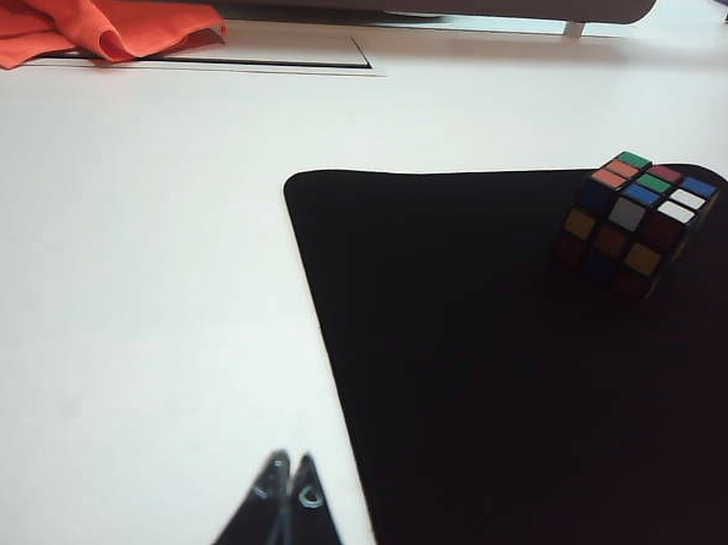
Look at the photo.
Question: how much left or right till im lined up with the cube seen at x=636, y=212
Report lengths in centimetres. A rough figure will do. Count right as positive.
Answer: +16

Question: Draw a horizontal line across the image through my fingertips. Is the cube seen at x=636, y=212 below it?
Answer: no

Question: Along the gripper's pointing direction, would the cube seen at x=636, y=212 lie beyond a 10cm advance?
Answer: yes

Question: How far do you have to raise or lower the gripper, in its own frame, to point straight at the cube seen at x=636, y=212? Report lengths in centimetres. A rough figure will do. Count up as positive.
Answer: -4

